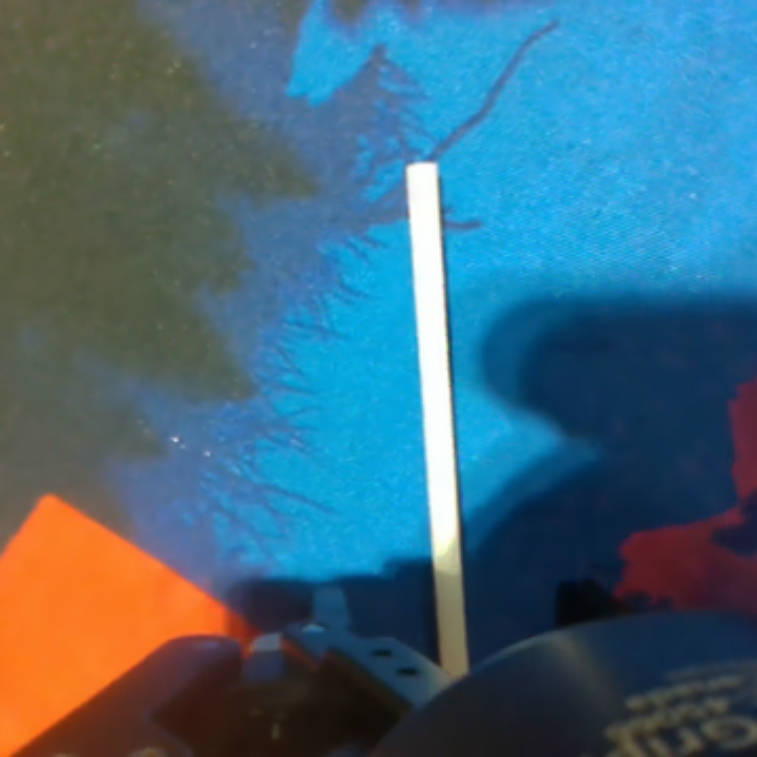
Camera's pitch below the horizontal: 87°
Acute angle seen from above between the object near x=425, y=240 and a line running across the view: 86°
